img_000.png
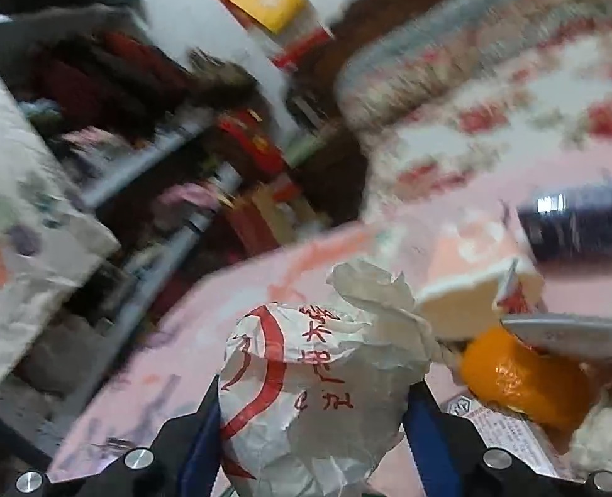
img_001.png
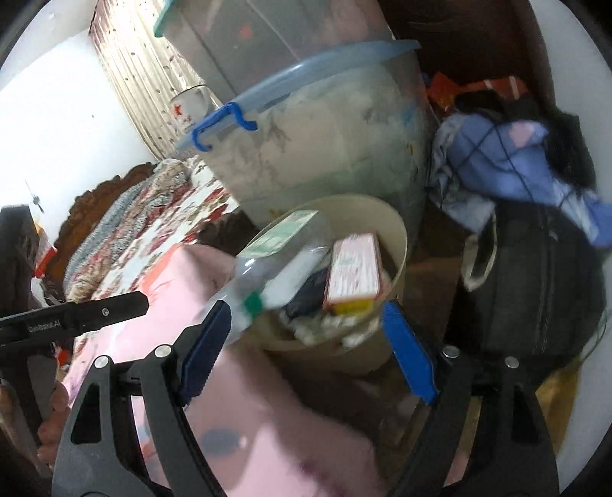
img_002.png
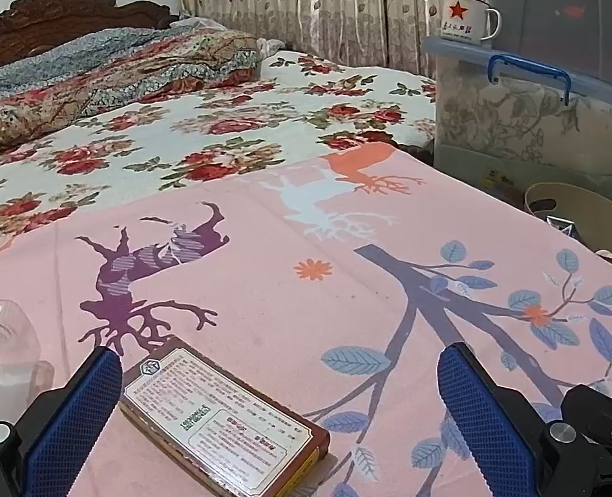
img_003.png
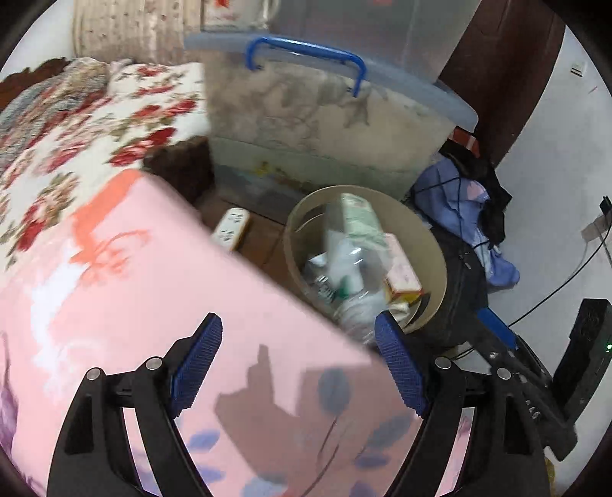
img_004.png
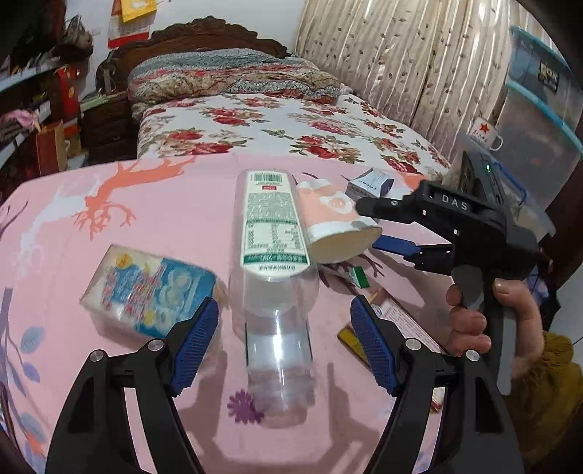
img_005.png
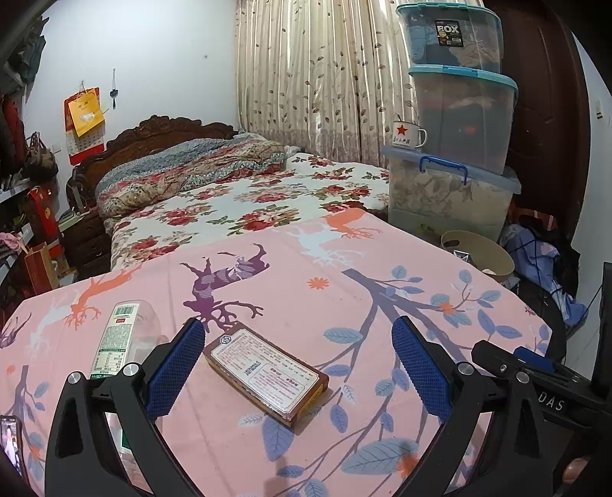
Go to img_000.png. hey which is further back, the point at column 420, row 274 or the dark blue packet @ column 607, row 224 The point at column 420, row 274.
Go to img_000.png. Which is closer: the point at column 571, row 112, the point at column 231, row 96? The point at column 571, row 112.
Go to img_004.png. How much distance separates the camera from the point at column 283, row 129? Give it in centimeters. About 71.8cm.
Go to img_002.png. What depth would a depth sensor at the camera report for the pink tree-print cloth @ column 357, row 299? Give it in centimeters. About 32.2cm.
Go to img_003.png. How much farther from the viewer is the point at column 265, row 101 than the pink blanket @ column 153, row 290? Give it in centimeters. About 11.0cm.
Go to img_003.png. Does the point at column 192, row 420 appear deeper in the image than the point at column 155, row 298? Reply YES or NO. NO.
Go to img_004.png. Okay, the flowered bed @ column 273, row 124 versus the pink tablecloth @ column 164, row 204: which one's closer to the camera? The pink tablecloth.
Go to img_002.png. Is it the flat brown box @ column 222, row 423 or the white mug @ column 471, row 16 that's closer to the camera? The flat brown box.
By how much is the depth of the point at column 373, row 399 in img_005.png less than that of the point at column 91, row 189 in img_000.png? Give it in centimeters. 103.1cm.
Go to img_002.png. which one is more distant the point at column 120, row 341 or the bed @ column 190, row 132 The bed @ column 190, row 132.
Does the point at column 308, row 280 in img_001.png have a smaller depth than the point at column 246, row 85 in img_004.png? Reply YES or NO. YES.
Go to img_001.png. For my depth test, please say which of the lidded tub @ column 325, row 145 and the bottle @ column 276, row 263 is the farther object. The lidded tub.
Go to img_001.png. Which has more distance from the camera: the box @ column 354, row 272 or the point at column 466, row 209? The point at column 466, row 209.
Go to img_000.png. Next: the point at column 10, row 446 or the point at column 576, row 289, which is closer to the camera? The point at column 576, row 289.
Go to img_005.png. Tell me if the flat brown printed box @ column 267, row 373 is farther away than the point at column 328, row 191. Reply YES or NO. NO.
